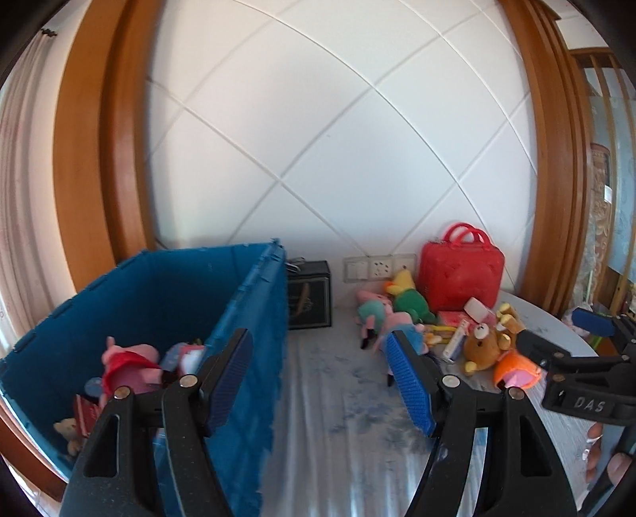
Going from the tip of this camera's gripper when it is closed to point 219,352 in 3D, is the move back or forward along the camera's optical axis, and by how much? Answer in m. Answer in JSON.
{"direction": "forward", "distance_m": 0.085}

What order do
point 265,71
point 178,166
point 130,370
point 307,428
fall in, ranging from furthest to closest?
point 178,166
point 265,71
point 307,428
point 130,370

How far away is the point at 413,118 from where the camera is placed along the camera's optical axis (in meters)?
0.629

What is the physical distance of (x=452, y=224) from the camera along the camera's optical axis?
0.771 metres

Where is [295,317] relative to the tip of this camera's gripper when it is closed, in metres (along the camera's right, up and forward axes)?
(-0.064, -0.111, 0.582)

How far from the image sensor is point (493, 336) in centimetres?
46.3

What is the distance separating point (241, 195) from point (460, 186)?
2.433 feet

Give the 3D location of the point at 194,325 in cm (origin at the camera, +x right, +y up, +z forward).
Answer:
(-35.6, -16.5, 63.4)

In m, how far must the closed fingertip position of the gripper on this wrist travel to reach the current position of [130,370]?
0.287

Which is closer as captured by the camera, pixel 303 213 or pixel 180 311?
pixel 180 311

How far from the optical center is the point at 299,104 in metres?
0.600

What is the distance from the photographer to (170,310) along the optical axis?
611 millimetres

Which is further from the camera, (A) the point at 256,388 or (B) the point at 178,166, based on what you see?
(B) the point at 178,166

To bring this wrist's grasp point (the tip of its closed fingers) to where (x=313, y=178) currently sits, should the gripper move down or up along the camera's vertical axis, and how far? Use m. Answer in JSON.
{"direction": "up", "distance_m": 0.301}

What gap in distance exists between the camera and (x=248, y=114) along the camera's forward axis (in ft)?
1.963

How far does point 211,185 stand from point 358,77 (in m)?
0.567

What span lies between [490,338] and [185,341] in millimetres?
847

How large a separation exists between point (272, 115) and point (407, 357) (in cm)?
72.7

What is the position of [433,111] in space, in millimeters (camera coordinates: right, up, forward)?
(386, 520, 617)

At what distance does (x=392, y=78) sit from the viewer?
57.4 cm

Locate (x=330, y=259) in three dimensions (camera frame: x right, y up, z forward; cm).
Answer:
(4.2, 2.7, 78.7)

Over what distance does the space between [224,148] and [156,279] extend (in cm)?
42.9

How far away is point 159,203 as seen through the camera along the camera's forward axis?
66.7cm

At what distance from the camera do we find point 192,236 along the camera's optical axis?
0.722 m

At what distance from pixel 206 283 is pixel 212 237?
199 millimetres

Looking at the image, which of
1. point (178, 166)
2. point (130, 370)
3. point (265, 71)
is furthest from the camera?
point (178, 166)
